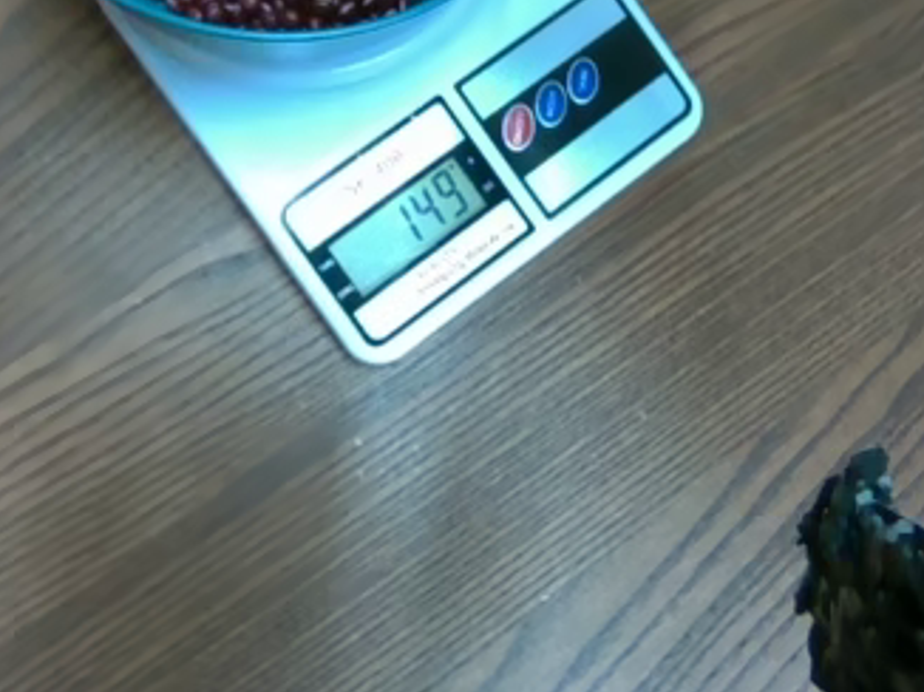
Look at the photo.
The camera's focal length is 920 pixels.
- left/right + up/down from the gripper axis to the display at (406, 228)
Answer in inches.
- right 0.3 inches, down 2.6 inches
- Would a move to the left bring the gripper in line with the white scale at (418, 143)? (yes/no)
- no
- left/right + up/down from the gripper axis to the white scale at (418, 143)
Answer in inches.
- right 0.5 inches, down 1.6 inches
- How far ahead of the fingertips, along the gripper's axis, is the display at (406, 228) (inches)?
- approx. 7.8 inches
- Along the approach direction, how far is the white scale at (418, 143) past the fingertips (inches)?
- approx. 8.4 inches
